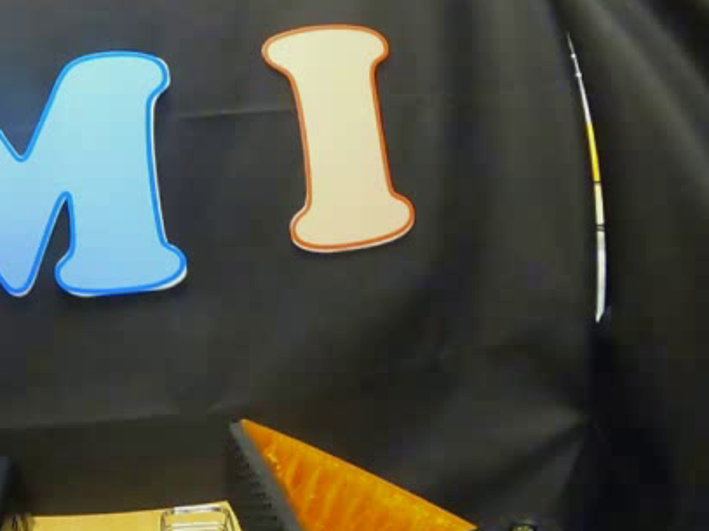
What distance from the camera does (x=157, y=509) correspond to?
65.2 centimetres

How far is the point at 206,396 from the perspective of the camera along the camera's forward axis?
25.29 inches

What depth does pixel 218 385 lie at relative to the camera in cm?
64.7

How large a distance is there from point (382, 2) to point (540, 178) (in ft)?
1.161

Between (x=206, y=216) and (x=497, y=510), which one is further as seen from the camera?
(x=497, y=510)

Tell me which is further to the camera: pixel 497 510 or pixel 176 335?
pixel 497 510

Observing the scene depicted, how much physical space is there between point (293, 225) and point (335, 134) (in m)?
0.132

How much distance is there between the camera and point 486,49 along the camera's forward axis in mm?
731

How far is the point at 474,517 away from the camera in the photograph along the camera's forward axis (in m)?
0.852

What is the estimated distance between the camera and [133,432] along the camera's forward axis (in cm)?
61.1

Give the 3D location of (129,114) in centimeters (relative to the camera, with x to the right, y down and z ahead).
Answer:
(-23.3, -18.5, 53.8)

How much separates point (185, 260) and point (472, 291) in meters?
0.409

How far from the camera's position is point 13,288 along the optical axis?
1.671 feet

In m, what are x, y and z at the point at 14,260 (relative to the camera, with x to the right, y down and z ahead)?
(-0.352, -0.001, 0.505)

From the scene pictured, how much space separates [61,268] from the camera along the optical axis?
1.745 ft

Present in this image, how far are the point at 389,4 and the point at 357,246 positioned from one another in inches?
13.95

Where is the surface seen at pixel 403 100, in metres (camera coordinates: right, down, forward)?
(0.075, -0.230, 0.695)

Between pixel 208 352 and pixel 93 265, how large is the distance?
180 mm

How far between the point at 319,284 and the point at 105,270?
25.7 centimetres

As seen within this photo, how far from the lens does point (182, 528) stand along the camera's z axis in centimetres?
53.9
